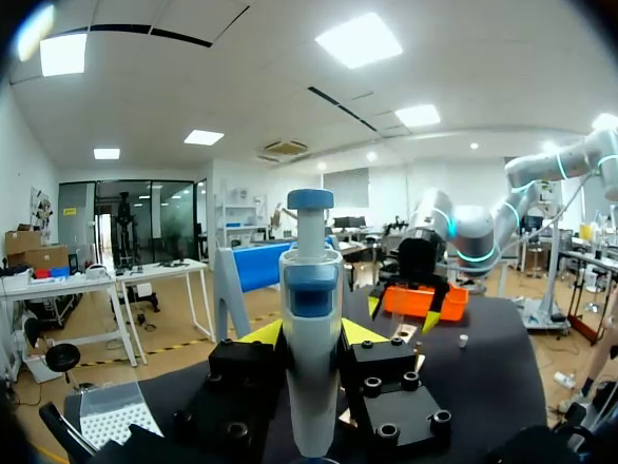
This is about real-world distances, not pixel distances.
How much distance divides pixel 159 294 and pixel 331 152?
4.340 meters

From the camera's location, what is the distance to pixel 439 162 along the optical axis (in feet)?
15.036

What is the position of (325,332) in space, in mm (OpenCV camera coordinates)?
(7, 41, 86)

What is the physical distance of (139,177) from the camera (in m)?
4.391

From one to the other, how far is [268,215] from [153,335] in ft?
13.917

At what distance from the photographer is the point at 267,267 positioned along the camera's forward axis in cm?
36.8

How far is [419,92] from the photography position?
2.144 metres

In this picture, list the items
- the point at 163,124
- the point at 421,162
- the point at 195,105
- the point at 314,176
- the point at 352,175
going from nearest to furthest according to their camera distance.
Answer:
the point at 195,105 → the point at 163,124 → the point at 421,162 → the point at 352,175 → the point at 314,176

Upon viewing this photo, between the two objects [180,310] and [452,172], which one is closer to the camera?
[180,310]

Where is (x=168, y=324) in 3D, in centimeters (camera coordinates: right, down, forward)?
(-157.2, 101.9, 198.5)

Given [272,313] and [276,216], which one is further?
[276,216]

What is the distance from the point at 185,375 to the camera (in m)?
0.343

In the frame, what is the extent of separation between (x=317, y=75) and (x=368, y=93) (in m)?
0.729

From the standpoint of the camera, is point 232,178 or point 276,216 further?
point 232,178

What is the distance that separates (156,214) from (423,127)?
6.225 m

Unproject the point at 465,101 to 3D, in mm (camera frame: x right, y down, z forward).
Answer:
(2100, -1773, 2080)

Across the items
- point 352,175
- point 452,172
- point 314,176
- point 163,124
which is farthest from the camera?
point 314,176

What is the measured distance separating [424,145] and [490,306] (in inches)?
162.07

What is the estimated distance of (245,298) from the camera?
118.42 inches

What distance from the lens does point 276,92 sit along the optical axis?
2.324 metres

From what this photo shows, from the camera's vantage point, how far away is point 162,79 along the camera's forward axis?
1.602 metres

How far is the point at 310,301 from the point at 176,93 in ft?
9.741

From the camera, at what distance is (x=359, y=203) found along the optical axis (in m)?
6.089
